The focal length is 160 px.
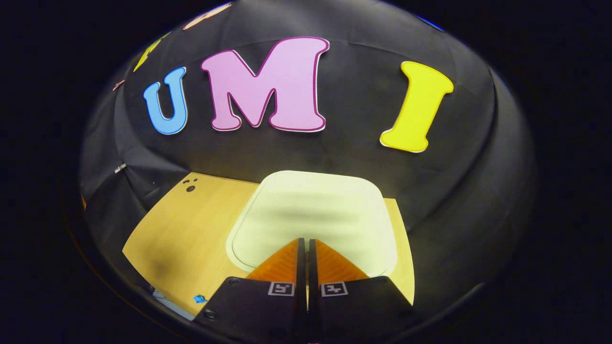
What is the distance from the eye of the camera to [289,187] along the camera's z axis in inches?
10.02

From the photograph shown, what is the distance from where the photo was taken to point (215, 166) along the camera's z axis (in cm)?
60.7

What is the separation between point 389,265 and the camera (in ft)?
0.408

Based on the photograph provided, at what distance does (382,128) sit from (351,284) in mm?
386

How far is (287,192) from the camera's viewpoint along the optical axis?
0.808ft

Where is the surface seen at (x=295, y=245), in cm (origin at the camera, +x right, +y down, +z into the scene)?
(-0.9, 7.3, 13.1)

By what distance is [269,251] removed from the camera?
5.92 inches

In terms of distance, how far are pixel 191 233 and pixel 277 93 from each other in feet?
1.931

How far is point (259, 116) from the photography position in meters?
0.364

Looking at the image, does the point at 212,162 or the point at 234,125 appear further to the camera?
the point at 212,162

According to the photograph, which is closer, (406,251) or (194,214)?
(406,251)

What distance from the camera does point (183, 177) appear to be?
71.4cm

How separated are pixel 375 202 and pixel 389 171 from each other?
28.7cm

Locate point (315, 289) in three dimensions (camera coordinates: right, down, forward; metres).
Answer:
(0.006, 0.075, 0.067)

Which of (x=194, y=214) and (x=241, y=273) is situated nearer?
(x=241, y=273)

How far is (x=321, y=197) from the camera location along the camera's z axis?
0.240 metres

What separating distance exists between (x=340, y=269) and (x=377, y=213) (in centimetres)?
14.1
